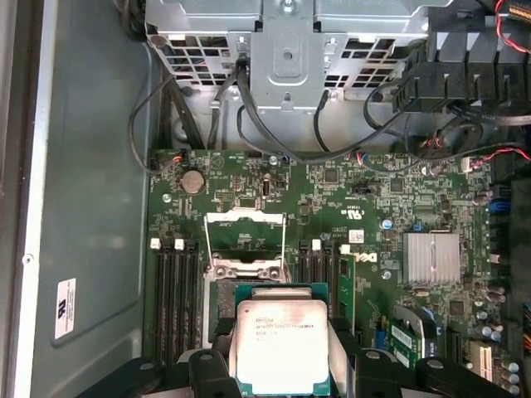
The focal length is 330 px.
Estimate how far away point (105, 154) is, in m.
0.222
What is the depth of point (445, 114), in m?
0.281
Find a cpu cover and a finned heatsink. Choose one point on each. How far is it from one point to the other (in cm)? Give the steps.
Cpu cover: pixel (246, 217), depth: about 28.8 cm
Finned heatsink: pixel (431, 258), depth: about 27.7 cm
Offset across the image: about 16.1 cm
Depth offset = 28.8 - 27.7 = 1.1 cm
Total distance = sqrt(offset across the image^2 + depth offset^2) = sqrt(16.1^2 + 1.1^2) = 16.1 cm
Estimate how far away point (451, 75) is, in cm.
22.1
